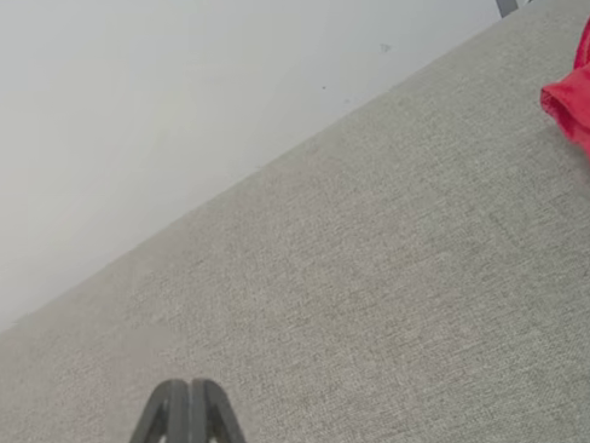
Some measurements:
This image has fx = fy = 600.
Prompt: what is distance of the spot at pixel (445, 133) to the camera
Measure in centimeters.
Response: Approximately 34.3 centimeters

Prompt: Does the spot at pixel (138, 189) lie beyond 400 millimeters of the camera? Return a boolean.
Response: True

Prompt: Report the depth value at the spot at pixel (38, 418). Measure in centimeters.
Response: Approximately 32.6 centimeters

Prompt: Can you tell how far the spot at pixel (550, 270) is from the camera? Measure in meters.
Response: Approximately 0.239 meters

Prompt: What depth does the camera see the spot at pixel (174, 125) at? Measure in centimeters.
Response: Approximately 62.4 centimeters

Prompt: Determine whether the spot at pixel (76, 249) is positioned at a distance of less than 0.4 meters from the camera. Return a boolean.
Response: False

